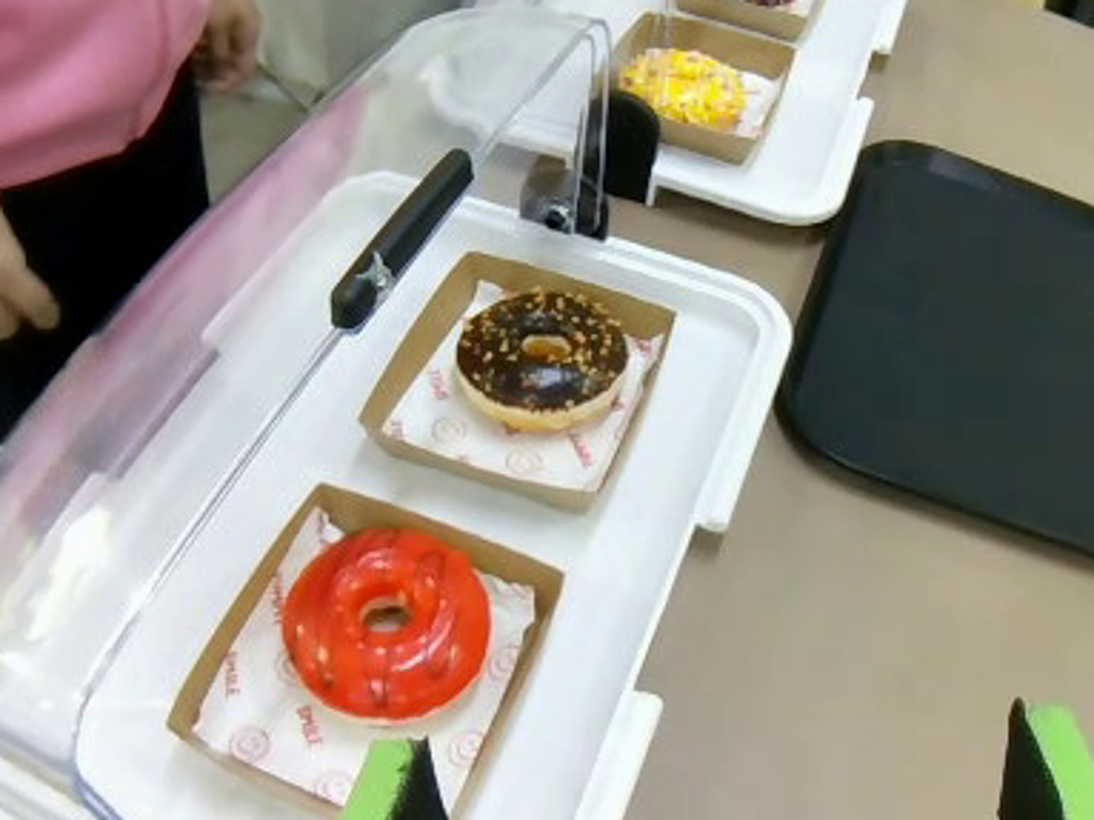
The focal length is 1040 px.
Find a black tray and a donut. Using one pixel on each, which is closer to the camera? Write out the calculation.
Black tray: pixel (989, 347), depth ~ 65.3 cm
Donut: pixel (387, 618), depth ~ 45.7 cm
Compare the depths: 45.7 < 65.3
Closer to the camera: donut
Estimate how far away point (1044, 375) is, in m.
0.65
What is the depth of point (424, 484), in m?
0.52
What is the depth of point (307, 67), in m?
2.30
